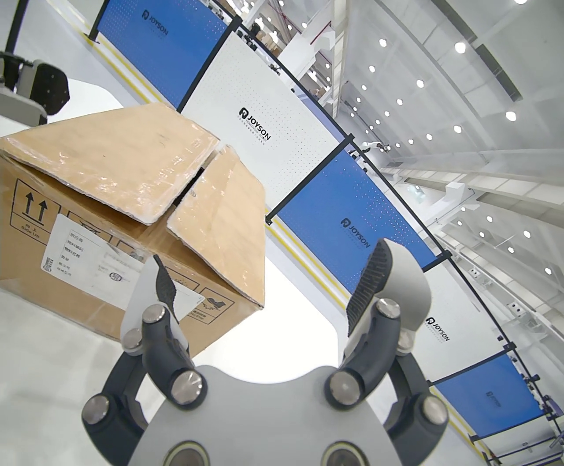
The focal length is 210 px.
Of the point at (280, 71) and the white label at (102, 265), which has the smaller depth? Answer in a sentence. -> The nearer to the camera, of the point at (280, 71) and the white label at (102, 265), is the white label at (102, 265).
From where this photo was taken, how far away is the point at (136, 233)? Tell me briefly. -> The point at (136, 233) sits 0.17 m from the camera.
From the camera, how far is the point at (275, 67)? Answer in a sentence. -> Looking through the camera, the point at (275, 67) is about 1.90 m away.
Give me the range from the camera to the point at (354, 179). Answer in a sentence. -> In camera coordinates, the point at (354, 179) has a depth of 2.04 m.
